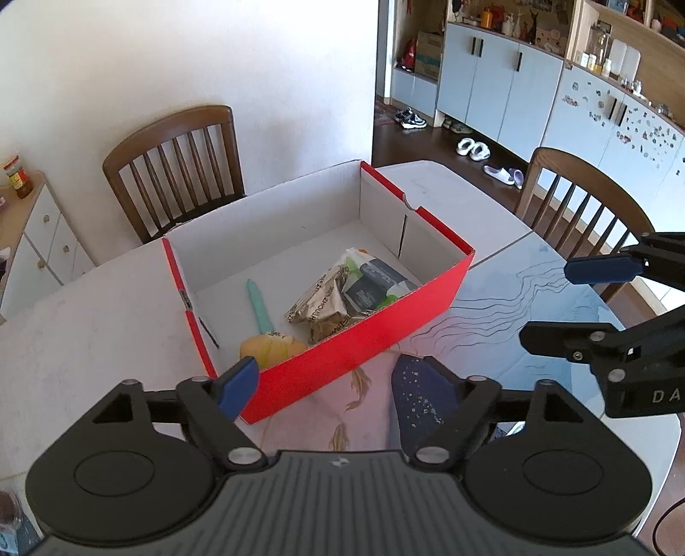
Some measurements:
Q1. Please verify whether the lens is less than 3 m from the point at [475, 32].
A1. yep

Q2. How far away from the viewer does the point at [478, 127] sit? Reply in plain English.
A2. It's 2.04 m away.

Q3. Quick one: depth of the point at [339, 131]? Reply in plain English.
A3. 1.22 m, roughly.

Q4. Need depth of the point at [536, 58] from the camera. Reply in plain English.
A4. 1.30 m, roughly.

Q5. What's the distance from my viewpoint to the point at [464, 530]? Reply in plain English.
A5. I'd estimate 0.03 m.

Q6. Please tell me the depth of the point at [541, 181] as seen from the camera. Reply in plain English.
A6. 1.77 m from the camera.

